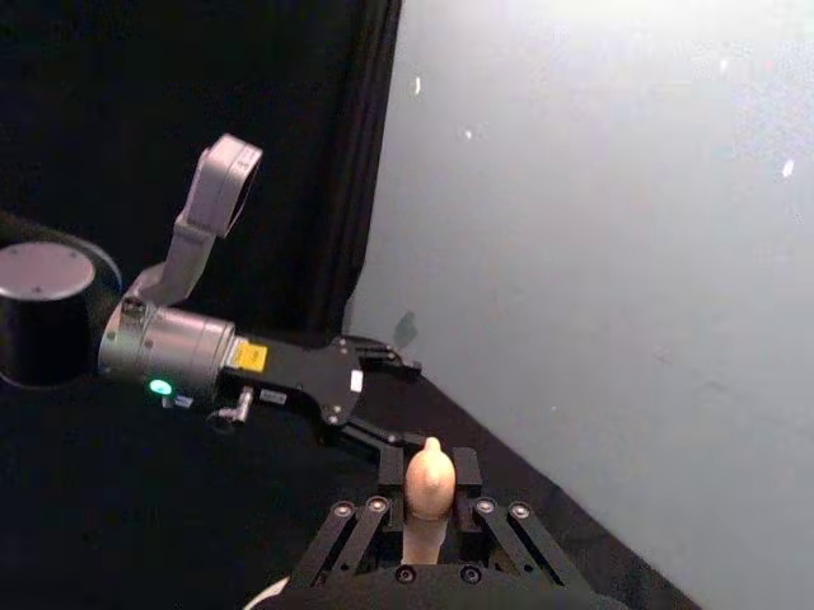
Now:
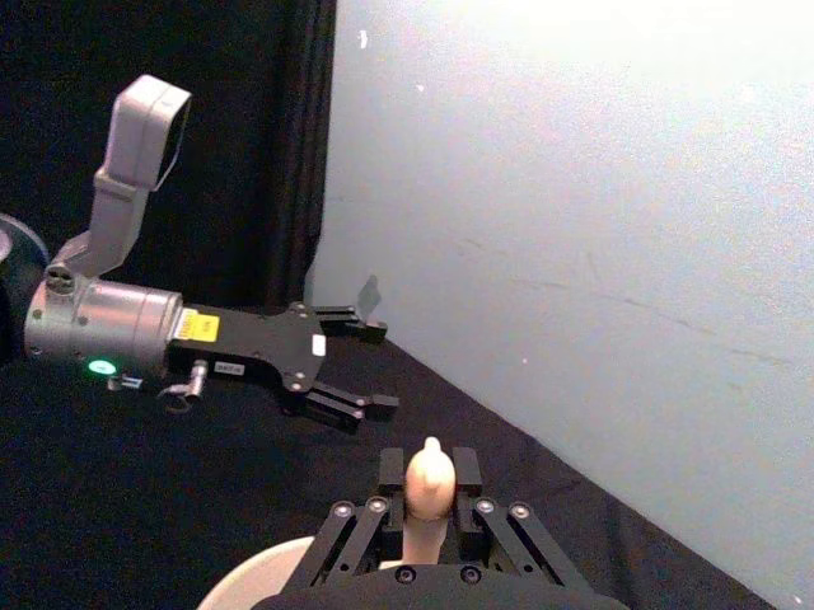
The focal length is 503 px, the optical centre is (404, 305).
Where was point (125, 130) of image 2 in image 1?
[205, 185]
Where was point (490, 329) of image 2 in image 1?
[522, 374]
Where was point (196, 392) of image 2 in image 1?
[242, 417]
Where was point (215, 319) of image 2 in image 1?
[263, 350]
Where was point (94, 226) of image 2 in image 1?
[169, 263]
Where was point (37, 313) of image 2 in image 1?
[111, 334]
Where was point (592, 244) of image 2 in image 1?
[628, 300]
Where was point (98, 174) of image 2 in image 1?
[178, 220]
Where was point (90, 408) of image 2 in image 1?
[141, 421]
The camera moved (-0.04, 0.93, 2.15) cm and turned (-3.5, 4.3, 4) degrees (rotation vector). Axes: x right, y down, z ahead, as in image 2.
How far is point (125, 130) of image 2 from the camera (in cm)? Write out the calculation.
Match in image 1: (205, 185)
Lens distortion: small
With the camera's turn undone = (205, 185) rotated by (3.5, -4.3, -4) degrees = (147, 164)
Shift in y = 164 - 130 = 34 px
Pixels from centre = 164 - 305 = -141 px
Depth = (focal length * move down - pixels from centre * move ahead) / shift = (503 * 0.93 - (-141) * 2.15) / 34 = (467.79 - (-303.15)) / 34 = 770.94 / 34 = 22.7 cm
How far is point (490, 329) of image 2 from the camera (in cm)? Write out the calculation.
Match in image 1: (522, 374)
Lens distortion: small
With the camera's turn undone = (522, 374) rotated by (3.5, -4.3, -4) degrees = (486, 335)
Shift in y = 335 - 329 = 6 px, too small to triangulate
Estimated depth ≈ 60.6 cm
